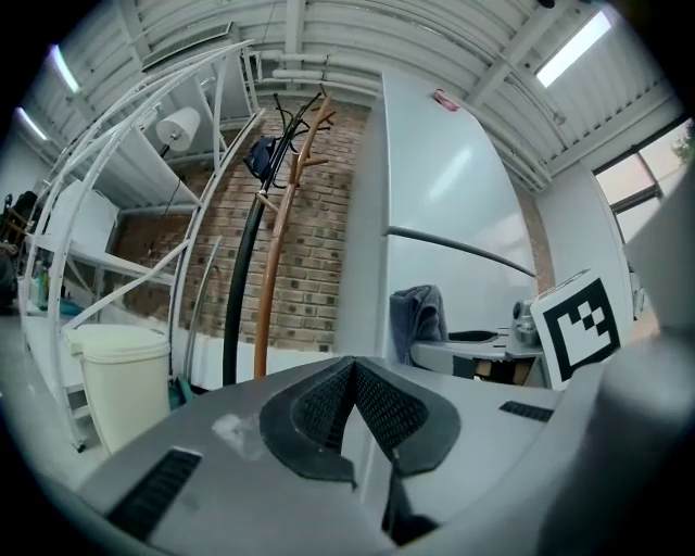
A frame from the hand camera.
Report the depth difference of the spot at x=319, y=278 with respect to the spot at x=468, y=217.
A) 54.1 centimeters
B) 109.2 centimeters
A)
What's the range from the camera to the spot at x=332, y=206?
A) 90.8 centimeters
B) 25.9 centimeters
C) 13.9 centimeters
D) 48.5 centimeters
A)
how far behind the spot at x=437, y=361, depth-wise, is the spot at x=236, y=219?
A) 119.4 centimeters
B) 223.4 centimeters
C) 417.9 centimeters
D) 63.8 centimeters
D)
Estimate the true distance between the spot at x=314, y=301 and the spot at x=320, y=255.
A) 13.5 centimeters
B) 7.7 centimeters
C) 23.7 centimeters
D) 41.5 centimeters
C)
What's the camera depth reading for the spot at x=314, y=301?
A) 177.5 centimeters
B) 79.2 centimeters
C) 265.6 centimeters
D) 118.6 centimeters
B)
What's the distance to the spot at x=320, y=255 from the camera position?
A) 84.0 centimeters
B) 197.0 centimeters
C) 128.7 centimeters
A)
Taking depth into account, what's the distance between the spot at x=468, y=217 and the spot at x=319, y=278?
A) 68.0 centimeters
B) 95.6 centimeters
A)
